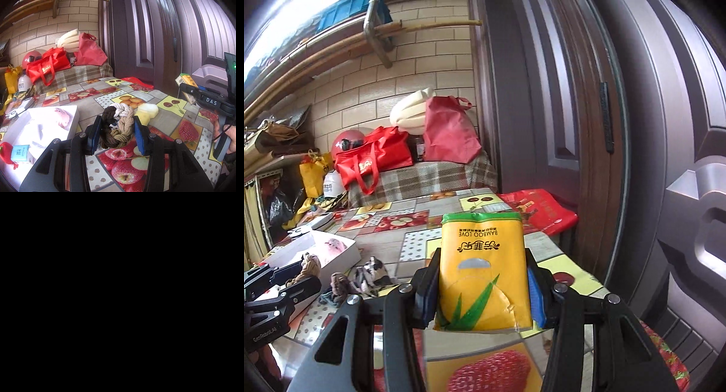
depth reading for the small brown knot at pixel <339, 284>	19.9 cm
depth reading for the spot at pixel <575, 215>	60.2 cm
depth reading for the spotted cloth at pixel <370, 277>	20.3 cm
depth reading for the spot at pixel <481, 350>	14.5 cm
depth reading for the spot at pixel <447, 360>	13.3 cm
